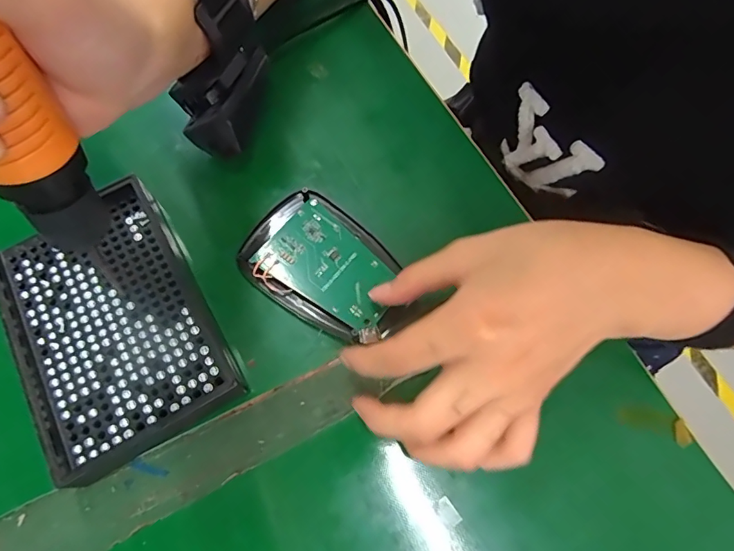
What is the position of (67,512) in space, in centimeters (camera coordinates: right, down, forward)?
(-14.5, 11.4, 21.6)

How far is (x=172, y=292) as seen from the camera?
241 millimetres

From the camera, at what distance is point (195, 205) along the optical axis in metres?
0.293

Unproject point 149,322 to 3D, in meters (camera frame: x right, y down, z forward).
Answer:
(-0.113, 0.024, 0.234)

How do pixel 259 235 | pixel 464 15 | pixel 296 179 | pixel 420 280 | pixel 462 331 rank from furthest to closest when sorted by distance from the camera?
pixel 464 15 → pixel 296 179 → pixel 259 235 → pixel 420 280 → pixel 462 331

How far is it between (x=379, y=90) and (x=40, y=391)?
26.3 cm

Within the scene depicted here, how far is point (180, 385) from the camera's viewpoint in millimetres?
224

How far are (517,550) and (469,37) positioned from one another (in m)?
0.573

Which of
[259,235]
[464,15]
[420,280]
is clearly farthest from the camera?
[464,15]

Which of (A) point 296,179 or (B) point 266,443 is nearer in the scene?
(B) point 266,443

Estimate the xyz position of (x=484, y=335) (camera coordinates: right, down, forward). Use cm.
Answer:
(4.4, 2.3, 18.1)

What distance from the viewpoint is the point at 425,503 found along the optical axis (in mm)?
221

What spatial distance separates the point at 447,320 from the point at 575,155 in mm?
133

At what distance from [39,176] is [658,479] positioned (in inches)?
11.19

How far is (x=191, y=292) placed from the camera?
240 millimetres

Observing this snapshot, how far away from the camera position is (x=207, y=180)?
0.290m

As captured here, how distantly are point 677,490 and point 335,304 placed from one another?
0.180 meters

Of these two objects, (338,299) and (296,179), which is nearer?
(338,299)

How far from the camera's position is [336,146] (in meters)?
0.297

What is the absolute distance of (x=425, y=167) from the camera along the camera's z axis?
286 millimetres

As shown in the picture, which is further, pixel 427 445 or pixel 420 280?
pixel 420 280

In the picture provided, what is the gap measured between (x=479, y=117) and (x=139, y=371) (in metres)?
0.308

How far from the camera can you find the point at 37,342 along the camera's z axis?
230 millimetres
